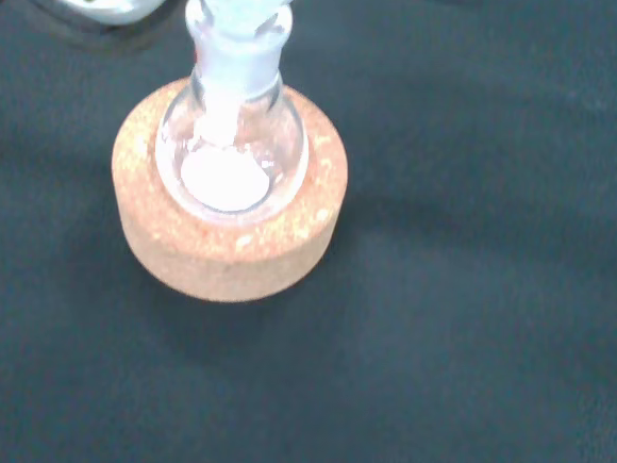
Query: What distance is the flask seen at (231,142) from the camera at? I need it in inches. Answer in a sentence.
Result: The flask seen at (231,142) appears at a camera distance of 7.8 in.
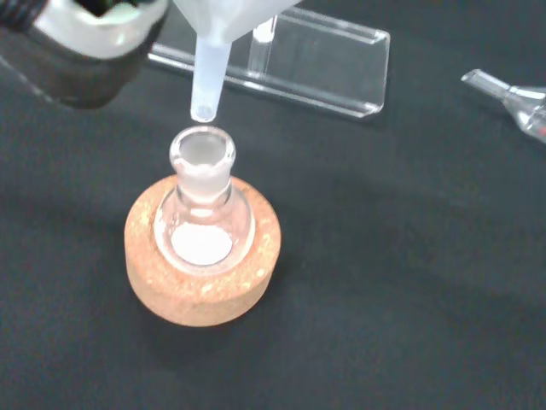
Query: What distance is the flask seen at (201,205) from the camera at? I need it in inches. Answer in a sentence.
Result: The flask seen at (201,205) appears at a camera distance of 9.2 in.
